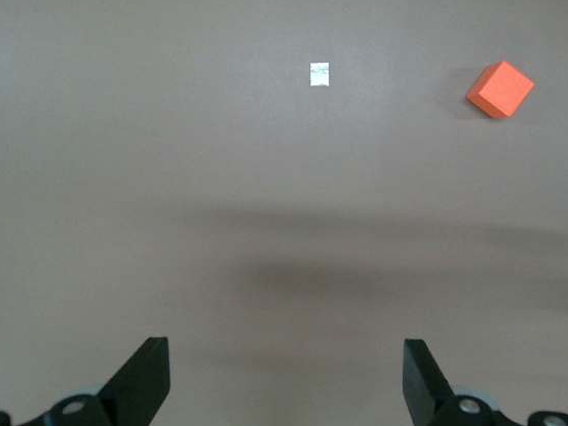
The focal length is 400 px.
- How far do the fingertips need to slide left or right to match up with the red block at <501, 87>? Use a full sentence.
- The left/right gap between the gripper fingers and the red block at <501, 87> measures 0.239 meters to the right.
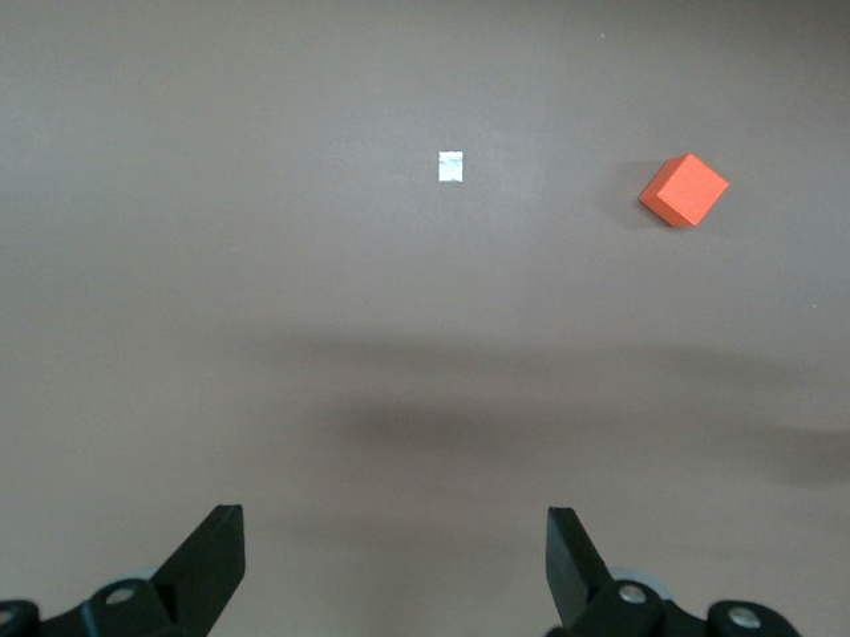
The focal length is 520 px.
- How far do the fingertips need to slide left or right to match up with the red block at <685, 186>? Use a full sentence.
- The left/right gap between the gripper fingers and the red block at <685, 186> measures 0.251 meters to the right.
